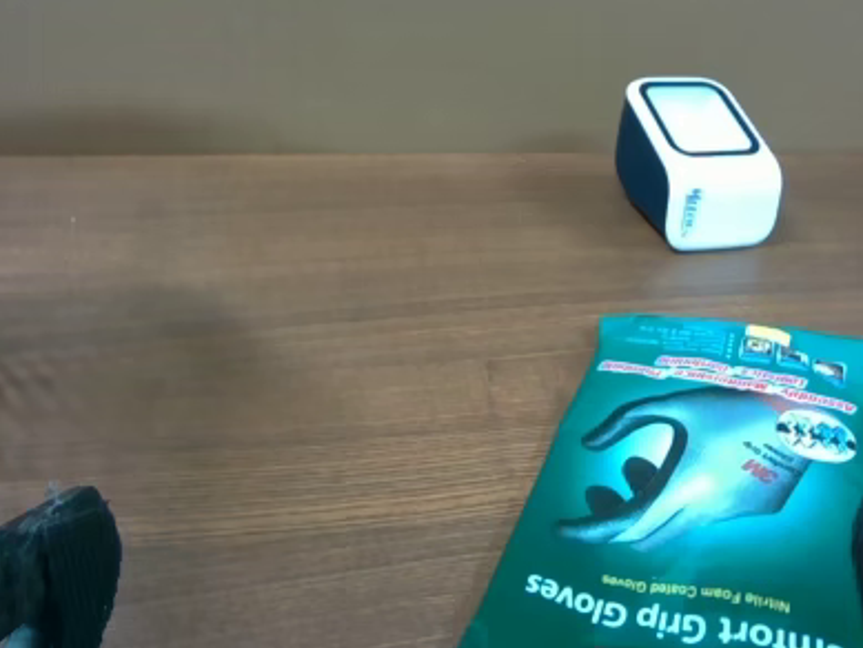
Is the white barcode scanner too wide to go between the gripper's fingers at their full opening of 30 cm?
No
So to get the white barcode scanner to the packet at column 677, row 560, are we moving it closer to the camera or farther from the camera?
closer
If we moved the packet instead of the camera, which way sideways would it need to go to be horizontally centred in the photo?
left
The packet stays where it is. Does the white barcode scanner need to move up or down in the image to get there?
down
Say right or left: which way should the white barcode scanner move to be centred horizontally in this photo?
left
